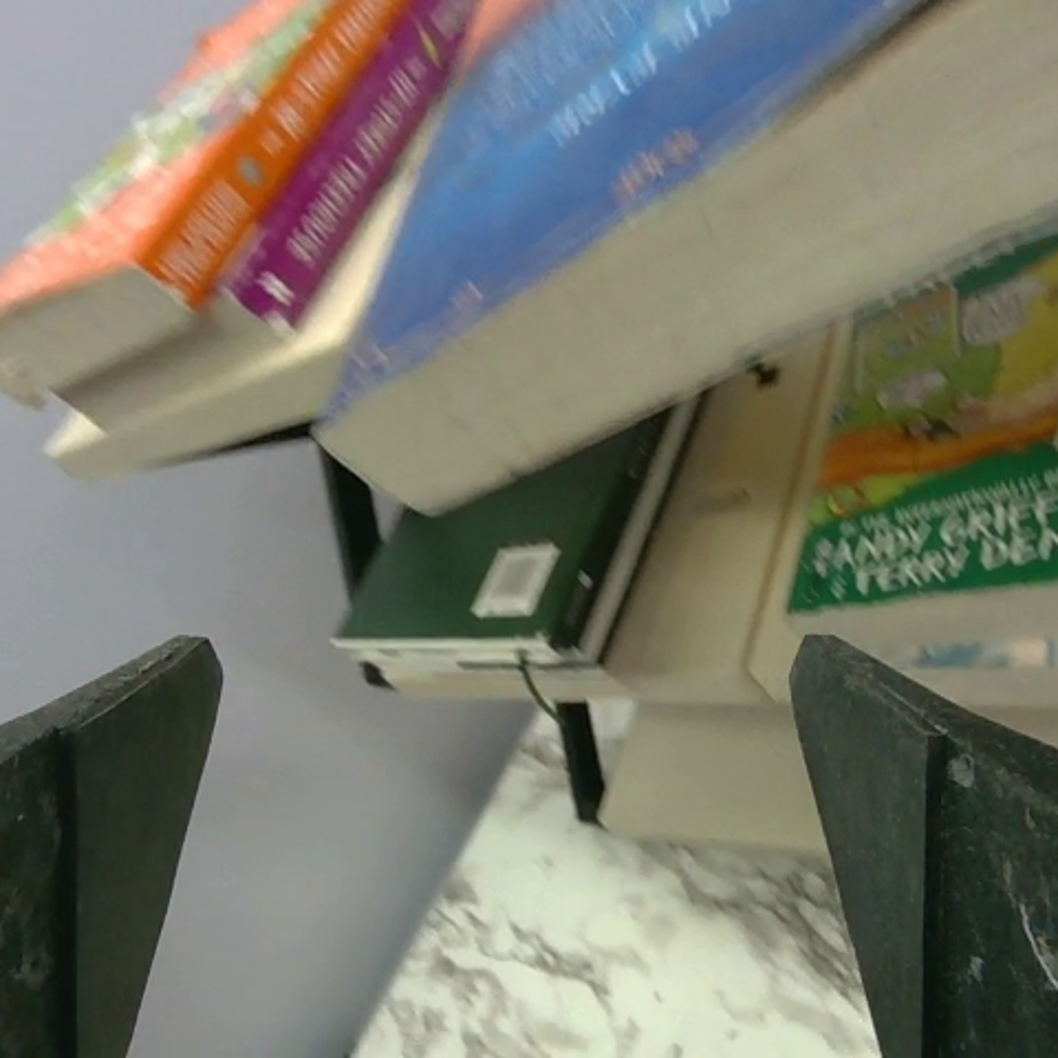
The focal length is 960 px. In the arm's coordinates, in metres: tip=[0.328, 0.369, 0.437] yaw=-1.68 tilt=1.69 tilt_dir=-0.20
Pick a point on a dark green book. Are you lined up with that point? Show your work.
Dark green book: at (492, 585)
Going straight down, the gripper lands at: (880, 964)
Offset right in the image ~ -0.113 m
Offset up in the image ~ 0.187 m
Image right, in the arm's axes = (cos(yaw), sin(yaw)) = (cos(-1.68), sin(-1.68)) = (-0.109, -0.994)
Image up, in the arm's axes = (-sin(yaw), cos(yaw)) = (0.994, -0.109)
Move = offset right * image right + offset up * image up = -0.113 * (-0.109, -0.994) + 0.187 * (0.994, -0.109) = (0.198, 0.092) m
Goal = tip + move = (0.328, 0.369) + (0.198, 0.092) = (0.526, 0.461) m
Length of the move = sqrt(0.198**2 + 0.092**2) = 0.218 m
Lined up (within 0.02 m)? 0.218 >= 0.02, so no
